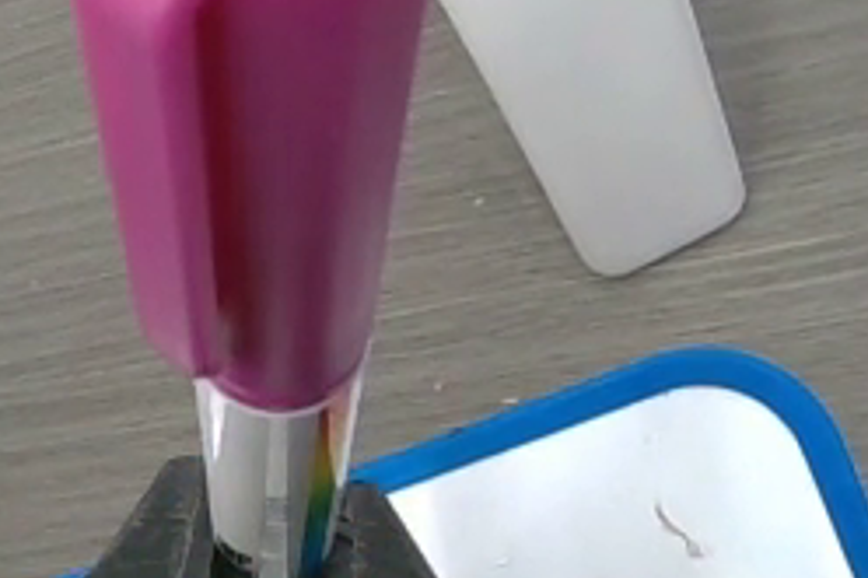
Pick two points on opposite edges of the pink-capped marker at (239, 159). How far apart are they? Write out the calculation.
Actual size ~ 1.3 cm
Endpoints: (102, 136), (392, 185)
Size in the image = sqrt((392 - 102)**2 + (185 - 136)**2) = 294 px
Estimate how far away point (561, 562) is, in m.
0.216
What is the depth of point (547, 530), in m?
0.217
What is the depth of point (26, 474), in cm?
42.7
